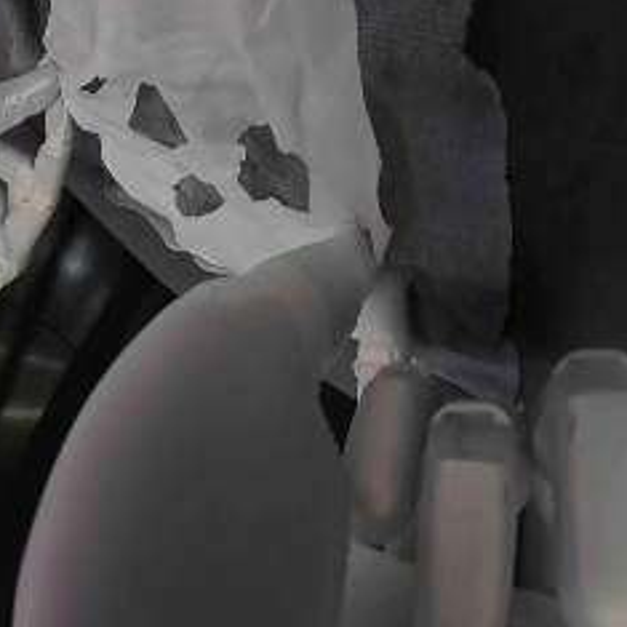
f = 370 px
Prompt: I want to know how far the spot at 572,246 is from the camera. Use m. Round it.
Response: 0.07 m

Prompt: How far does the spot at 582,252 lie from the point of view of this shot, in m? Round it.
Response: 0.07 m

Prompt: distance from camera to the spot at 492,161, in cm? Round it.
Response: 7 cm

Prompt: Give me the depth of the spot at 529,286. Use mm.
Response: 96 mm

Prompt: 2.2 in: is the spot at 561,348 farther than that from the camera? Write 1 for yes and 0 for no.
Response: 1

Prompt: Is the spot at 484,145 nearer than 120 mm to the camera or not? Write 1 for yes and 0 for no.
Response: 1

